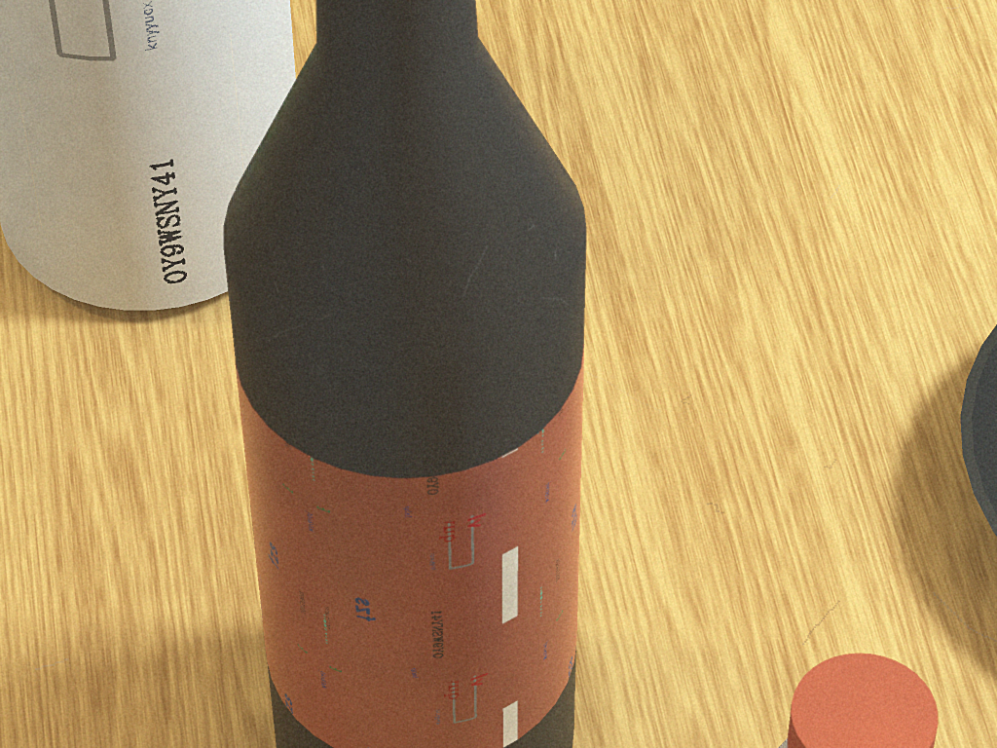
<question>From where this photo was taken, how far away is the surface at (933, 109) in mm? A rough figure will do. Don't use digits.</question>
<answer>nine hundred thirty-two millimetres</answer>
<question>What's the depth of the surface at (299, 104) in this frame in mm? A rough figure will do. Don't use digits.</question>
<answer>six hundred twelve millimetres</answer>
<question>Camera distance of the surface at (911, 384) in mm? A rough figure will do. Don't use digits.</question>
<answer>eight hundred sixty-two millimetres</answer>
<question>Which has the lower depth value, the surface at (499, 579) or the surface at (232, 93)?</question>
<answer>the surface at (499, 579)</answer>
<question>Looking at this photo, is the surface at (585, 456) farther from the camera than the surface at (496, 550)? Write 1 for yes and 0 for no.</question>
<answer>1</answer>
